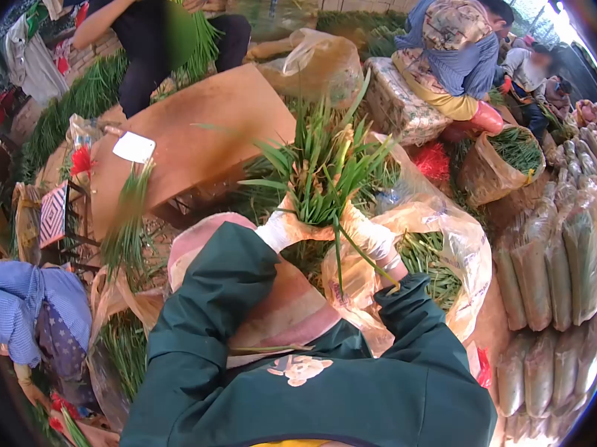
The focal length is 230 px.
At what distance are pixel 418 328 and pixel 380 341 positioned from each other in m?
0.32

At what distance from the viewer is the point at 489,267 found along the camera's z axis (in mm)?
478

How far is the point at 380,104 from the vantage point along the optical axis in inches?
38.95

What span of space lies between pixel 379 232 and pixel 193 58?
857 millimetres

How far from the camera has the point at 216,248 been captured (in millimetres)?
358

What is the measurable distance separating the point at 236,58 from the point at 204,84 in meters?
0.33

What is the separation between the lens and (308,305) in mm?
442

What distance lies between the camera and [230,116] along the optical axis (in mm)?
581

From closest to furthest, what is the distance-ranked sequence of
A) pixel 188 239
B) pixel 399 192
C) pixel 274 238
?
pixel 274 238 < pixel 188 239 < pixel 399 192

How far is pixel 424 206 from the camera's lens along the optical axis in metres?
0.49

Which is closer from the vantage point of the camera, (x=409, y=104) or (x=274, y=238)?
(x=274, y=238)

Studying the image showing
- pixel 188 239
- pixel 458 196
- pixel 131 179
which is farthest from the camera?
pixel 458 196

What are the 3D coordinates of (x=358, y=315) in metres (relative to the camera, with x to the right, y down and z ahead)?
(0.160, 0.241, 0.556)

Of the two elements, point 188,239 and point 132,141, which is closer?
point 188,239

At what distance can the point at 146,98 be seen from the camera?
2.258ft

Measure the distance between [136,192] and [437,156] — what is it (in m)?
1.30

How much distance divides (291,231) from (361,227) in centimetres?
12.1

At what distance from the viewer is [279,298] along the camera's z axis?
1.385 ft

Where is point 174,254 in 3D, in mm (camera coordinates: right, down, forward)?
(-263, 66, 435)

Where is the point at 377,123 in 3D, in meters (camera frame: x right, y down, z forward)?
(0.431, -0.533, 1.097)

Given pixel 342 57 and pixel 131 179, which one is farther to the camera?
pixel 342 57

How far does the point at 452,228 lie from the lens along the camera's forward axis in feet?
1.52

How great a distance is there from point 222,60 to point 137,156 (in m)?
0.61
